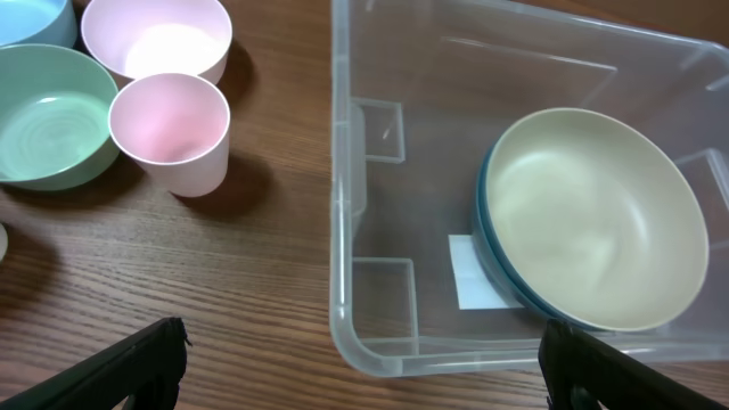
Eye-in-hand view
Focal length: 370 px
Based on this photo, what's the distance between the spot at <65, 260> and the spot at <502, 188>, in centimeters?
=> Approx. 37.0 cm
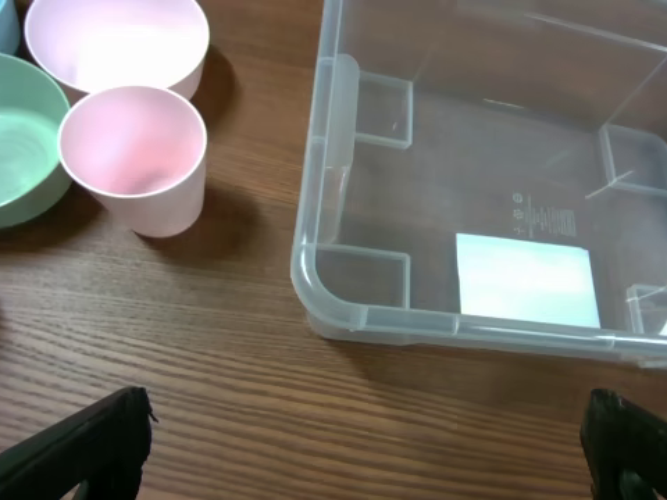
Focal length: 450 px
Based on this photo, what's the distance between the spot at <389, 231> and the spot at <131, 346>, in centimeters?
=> Approx. 19.8 cm
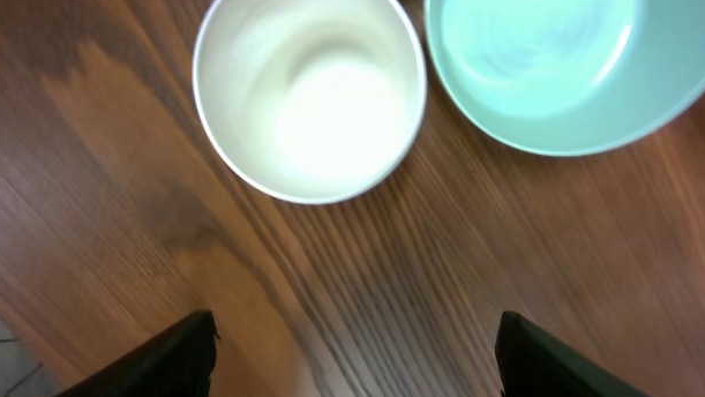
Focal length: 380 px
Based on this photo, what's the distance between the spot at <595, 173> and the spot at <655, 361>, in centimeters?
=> Approx. 13.2 cm
